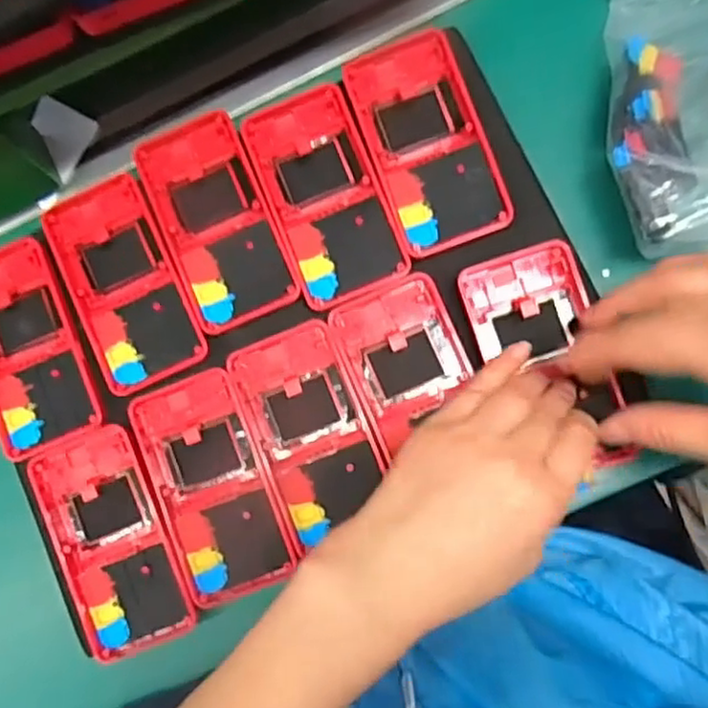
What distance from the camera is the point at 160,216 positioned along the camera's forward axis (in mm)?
402

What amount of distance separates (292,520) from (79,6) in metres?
0.269

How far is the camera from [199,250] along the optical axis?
397mm

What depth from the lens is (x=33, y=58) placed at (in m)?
0.313

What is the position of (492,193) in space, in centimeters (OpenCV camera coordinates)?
(7.5, -8.8, 39.3)

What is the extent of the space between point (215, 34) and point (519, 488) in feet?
1.159

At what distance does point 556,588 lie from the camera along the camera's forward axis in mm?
417

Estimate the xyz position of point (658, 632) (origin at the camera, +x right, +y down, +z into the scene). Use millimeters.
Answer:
(186, 173, 430)

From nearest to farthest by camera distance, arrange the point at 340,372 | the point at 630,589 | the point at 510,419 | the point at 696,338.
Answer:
the point at 696,338, the point at 510,419, the point at 340,372, the point at 630,589

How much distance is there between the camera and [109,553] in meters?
0.381

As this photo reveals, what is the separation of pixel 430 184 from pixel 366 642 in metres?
0.247

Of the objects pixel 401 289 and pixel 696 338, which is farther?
pixel 401 289

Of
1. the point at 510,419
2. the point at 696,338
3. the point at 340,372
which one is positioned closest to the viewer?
the point at 696,338

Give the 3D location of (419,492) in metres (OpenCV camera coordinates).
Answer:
(0.027, 0.061, 0.299)

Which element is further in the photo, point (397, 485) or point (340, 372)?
point (340, 372)

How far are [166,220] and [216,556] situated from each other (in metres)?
0.198

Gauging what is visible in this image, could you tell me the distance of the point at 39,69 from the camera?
13.05 inches

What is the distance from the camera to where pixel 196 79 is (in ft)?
1.524

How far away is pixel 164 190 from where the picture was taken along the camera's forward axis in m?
0.411

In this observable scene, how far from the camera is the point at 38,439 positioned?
0.391m

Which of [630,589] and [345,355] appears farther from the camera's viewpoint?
[630,589]

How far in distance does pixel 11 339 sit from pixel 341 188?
22.1 cm

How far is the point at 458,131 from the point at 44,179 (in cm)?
24.5
